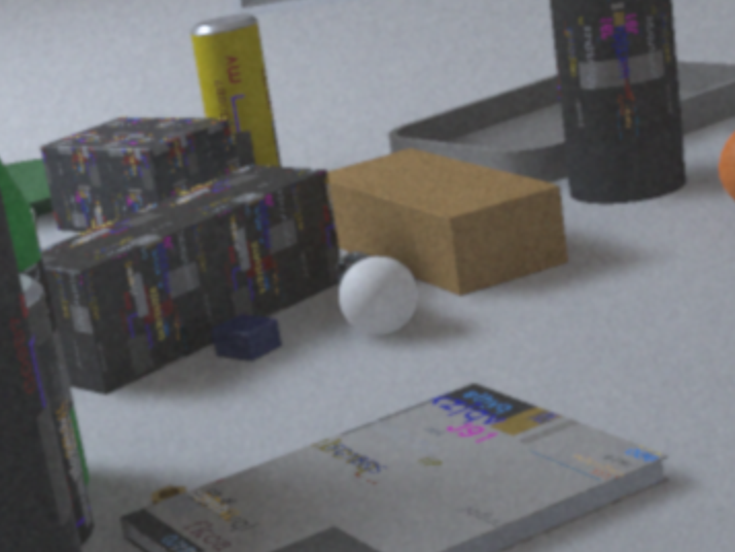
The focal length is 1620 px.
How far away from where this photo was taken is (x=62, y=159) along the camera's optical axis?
1229 mm

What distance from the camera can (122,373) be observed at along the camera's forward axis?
897mm

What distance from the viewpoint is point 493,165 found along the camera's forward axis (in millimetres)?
1185

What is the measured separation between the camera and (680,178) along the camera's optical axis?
111.0 cm

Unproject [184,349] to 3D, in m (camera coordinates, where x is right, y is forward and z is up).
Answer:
(-0.105, 0.930, -0.042)

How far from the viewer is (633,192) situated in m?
1.10

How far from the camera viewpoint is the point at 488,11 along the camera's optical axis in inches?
76.16

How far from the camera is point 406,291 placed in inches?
35.60

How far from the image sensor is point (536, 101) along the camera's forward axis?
54.54 inches

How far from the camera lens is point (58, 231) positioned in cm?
126.1

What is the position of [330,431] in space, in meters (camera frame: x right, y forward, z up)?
(-0.018, 0.798, -0.076)
